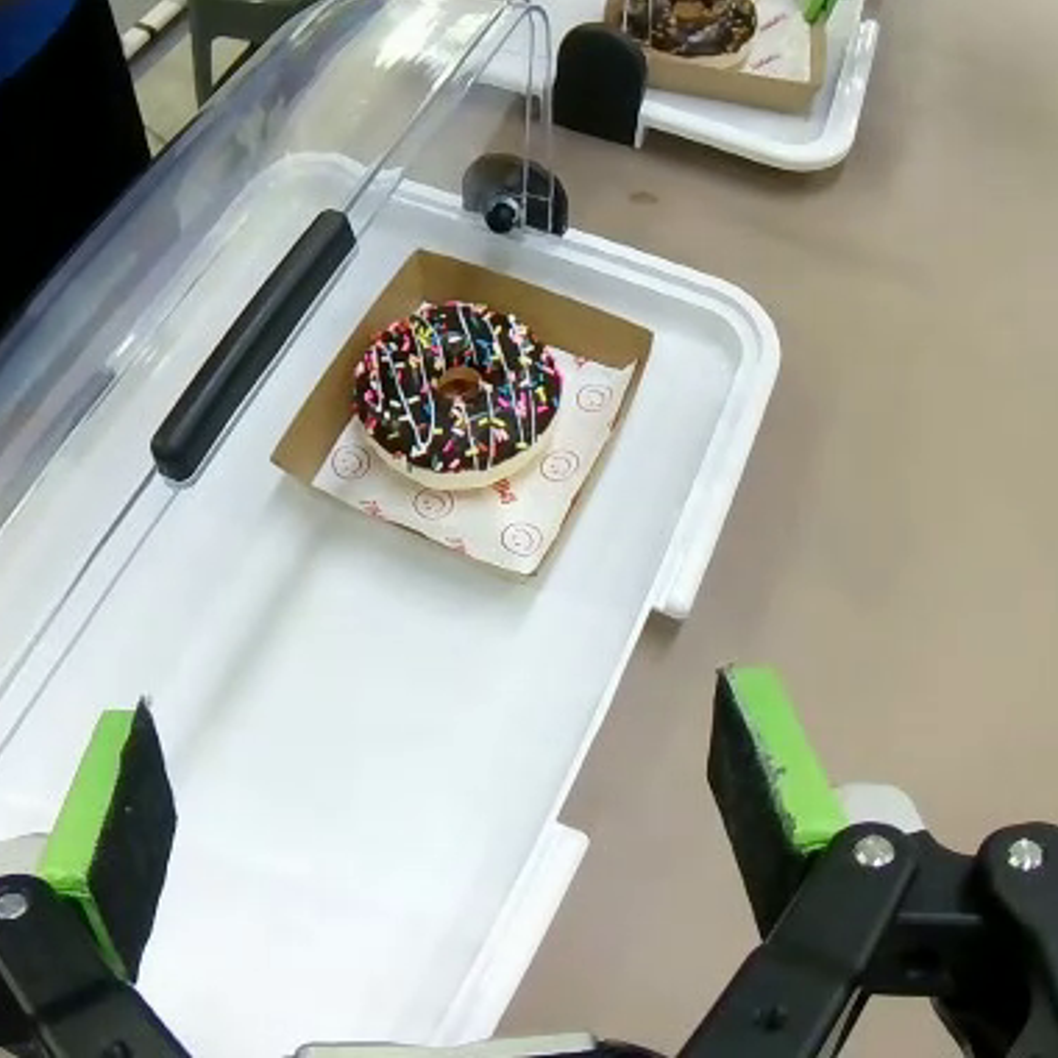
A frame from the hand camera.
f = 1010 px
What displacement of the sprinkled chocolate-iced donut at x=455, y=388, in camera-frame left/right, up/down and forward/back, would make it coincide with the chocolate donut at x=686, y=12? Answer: 164 mm right, 252 mm up and 169 mm forward
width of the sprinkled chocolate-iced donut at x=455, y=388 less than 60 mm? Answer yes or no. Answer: no
